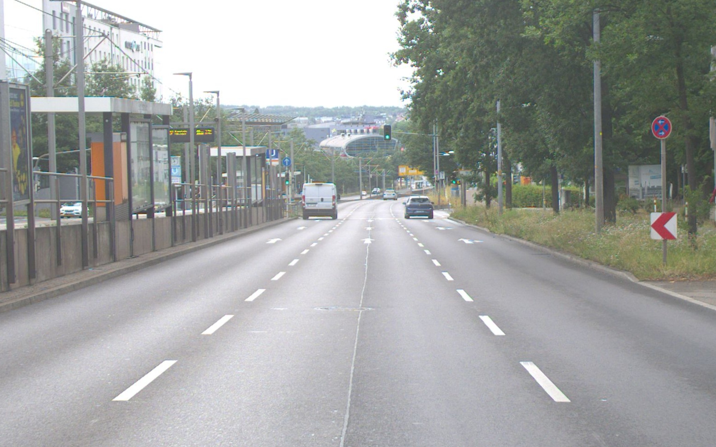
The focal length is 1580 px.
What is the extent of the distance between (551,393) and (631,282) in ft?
51.5

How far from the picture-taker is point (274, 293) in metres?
25.4

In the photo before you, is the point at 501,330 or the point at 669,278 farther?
the point at 669,278

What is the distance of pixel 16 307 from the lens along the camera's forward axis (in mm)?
21107

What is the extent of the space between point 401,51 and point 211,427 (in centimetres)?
6364

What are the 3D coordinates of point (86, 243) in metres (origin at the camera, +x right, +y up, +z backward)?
(-4.96, -0.35, -29.04)

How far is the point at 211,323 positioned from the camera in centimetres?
1951

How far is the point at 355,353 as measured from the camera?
15700 mm

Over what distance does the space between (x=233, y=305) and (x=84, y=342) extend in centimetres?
575

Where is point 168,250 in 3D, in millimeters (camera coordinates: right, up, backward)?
(-4668, -650, -39137)

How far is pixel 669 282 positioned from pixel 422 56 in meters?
46.5

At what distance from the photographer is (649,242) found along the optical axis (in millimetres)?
30196

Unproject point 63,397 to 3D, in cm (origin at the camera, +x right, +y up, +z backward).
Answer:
(-225, -132, -1214)

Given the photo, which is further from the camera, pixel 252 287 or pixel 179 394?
pixel 252 287

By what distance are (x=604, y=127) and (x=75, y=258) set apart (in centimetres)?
1755

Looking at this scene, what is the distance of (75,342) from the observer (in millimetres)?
16712

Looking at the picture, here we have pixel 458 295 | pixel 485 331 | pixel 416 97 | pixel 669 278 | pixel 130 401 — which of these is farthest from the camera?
pixel 416 97

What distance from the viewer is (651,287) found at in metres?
26.5

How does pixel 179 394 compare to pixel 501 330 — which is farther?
pixel 501 330

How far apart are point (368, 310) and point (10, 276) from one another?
5.59 m

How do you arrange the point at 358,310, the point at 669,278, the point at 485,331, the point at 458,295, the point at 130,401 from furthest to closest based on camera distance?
1. the point at 669,278
2. the point at 458,295
3. the point at 358,310
4. the point at 485,331
5. the point at 130,401

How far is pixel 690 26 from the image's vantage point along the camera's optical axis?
3079 centimetres

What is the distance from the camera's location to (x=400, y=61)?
73417mm
